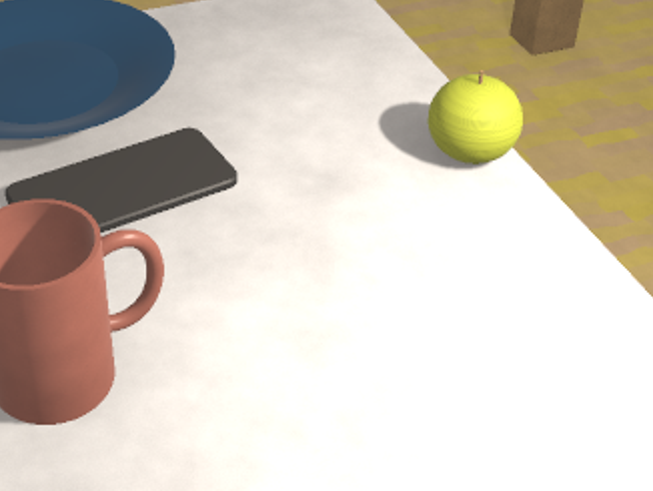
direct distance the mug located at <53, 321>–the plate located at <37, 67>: 37.6 centimeters.
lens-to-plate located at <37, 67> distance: 84.8 centimeters.
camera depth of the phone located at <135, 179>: 73.6 centimeters.
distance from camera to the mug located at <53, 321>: 53.6 centimeters.
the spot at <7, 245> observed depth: 57.6 centimeters.
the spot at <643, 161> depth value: 196.7 centimeters.
